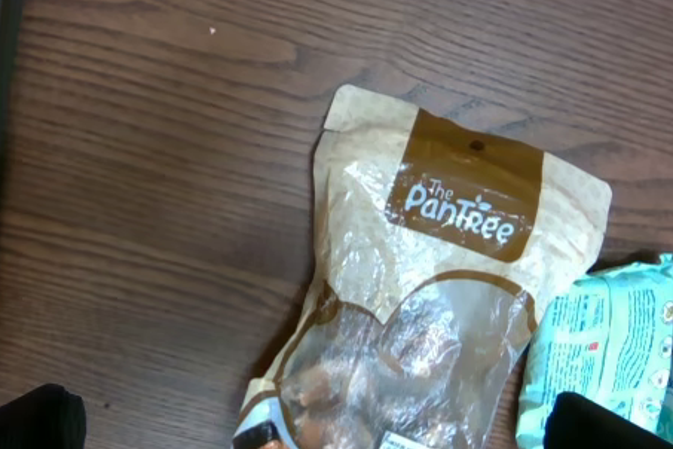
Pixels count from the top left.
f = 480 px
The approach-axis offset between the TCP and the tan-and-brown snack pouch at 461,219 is 143mm.
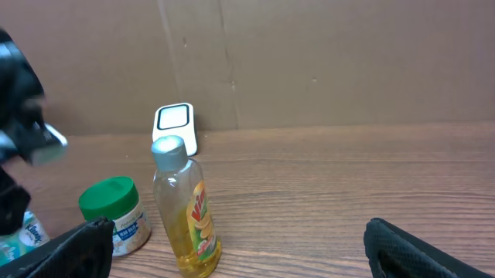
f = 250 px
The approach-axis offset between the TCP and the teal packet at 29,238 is 153mm.
